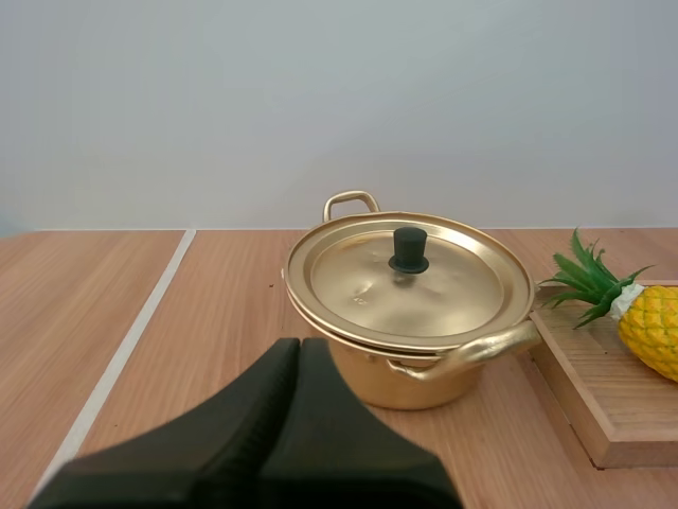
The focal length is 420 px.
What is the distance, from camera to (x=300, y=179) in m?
0.47

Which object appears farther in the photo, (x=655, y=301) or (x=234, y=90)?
(x=234, y=90)

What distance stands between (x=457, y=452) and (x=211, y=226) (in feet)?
1.19

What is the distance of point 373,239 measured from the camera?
0.33m

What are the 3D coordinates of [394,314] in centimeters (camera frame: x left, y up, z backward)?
(-3.0, -4.0, -25.0)

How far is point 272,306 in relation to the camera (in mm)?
369

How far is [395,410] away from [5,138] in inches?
18.59

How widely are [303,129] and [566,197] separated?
321 millimetres

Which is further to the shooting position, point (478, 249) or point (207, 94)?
point (207, 94)

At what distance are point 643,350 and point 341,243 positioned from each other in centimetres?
22.6

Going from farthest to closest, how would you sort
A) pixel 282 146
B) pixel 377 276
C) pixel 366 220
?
1. pixel 282 146
2. pixel 366 220
3. pixel 377 276

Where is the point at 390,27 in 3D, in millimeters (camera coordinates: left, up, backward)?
(-44, 211, -390)

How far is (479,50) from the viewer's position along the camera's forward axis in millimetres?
405

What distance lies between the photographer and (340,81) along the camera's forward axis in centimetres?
41.4

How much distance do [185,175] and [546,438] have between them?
414 millimetres

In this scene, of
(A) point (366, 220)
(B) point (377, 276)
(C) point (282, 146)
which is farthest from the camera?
(C) point (282, 146)

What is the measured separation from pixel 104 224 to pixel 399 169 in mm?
351

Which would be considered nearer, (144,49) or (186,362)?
(186,362)

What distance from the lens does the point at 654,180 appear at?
48.8 cm

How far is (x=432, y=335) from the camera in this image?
0.773 ft

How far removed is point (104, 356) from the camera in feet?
1.02

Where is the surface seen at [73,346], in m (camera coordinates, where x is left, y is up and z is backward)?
(0.212, -0.076, -0.320)

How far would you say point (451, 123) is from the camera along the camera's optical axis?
1.448 feet
